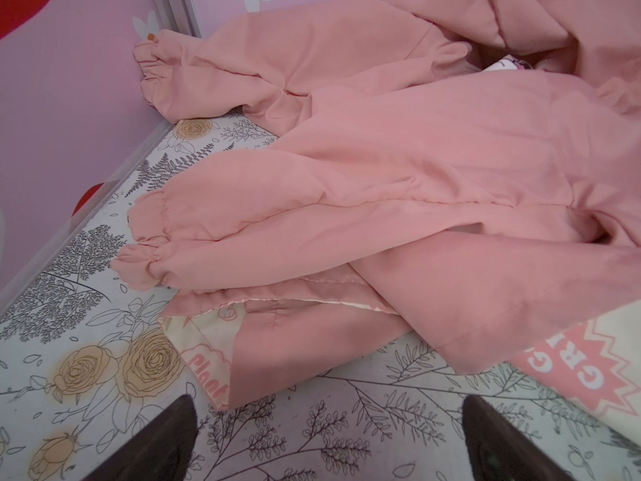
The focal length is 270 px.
1. camera to the spot at pixel (35, 41) longer than camera to the spot at pixel (354, 275)? Return a boolean.
true
2. Camera distance of the spot at pixel (638, 117)? Measure in inches.
9.6 inches
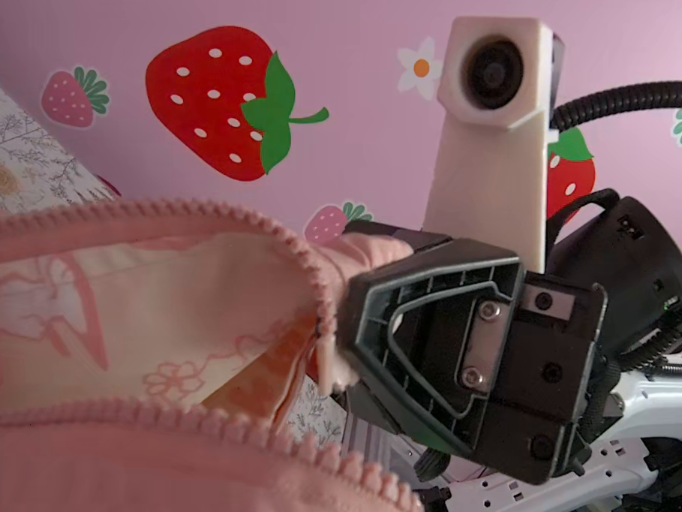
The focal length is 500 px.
3. camera to the spot at pixel (320, 260) longer than camera to the spot at pixel (551, 69)? Return a boolean.
false
4. Camera distance of the spot at pixel (383, 249)? Measure in inches.
5.0 inches
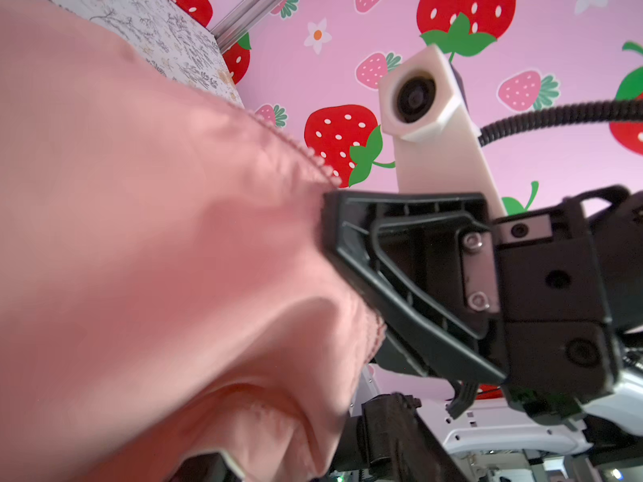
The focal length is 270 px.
5. camera to the spot at pixel (456, 103) longer than camera to the spot at pixel (78, 63)? Return a boolean.
true
6. Camera distance of the spot at pixel (196, 72)? Measure in inches.
19.3 inches
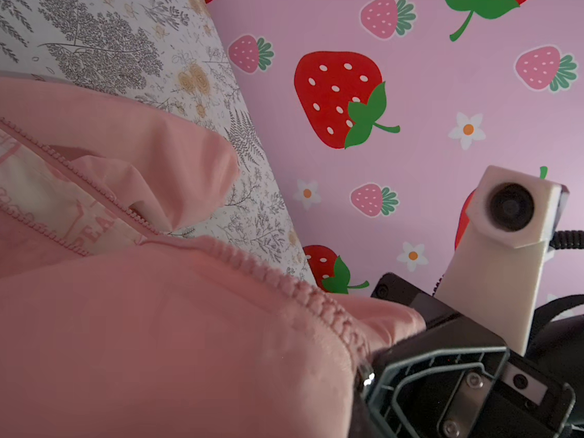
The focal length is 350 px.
7. camera to the spot at pixel (239, 3) longer than camera to the spot at pixel (408, 370)? Return a boolean.
true
8. Camera distance of the spot at pixel (399, 164)? Measure in inches.
25.8 inches
